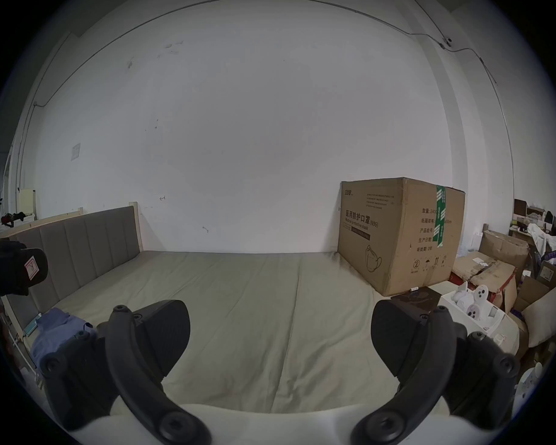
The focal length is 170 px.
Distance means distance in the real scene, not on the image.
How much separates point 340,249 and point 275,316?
2.521ft

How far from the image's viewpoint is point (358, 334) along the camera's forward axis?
1.358 ft

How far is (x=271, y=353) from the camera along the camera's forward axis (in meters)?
0.37

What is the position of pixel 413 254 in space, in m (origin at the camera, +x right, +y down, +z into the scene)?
(0.572, 0.135, 0.569)

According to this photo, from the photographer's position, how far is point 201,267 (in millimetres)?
878

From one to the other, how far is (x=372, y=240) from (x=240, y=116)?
3.557 ft

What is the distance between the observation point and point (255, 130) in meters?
1.01

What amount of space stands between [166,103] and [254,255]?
4.325 feet

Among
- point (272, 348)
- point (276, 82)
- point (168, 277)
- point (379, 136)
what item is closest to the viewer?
point (272, 348)

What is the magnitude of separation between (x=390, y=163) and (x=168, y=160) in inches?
64.77

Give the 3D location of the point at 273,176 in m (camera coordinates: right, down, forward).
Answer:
(-0.030, -0.296, 1.080)

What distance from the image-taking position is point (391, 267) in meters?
0.59

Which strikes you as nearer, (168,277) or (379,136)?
(168,277)

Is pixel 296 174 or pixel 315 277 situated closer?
pixel 315 277

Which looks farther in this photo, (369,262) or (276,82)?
(276,82)

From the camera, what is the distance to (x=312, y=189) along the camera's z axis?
3.642 ft

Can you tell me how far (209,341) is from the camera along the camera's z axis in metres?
0.39

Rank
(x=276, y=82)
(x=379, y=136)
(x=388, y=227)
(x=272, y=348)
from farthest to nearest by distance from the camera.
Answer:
(x=379, y=136), (x=276, y=82), (x=388, y=227), (x=272, y=348)

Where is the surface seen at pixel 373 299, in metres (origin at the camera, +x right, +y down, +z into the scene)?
(0.387, 0.312, 0.583)

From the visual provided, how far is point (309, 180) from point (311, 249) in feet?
1.57

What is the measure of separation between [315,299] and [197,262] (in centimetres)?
71.7

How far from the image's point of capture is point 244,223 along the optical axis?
3.685ft

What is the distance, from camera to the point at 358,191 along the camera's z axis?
2.903ft
